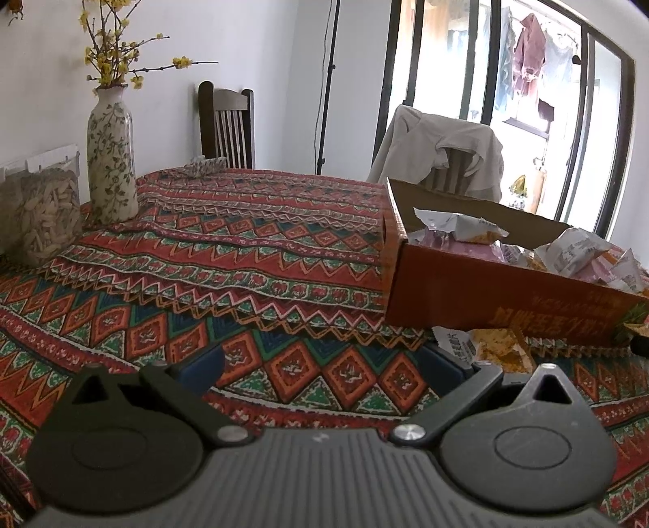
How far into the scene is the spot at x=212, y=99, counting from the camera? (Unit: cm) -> 68.6 cm.
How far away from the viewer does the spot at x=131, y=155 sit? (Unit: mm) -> 336 mm.
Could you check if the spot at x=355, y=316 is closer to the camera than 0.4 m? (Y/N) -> Y.
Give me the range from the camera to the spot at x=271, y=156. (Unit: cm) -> 160.8 cm.
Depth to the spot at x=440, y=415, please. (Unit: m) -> 0.065 m.
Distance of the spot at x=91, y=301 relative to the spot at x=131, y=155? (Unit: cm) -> 23.6 cm.
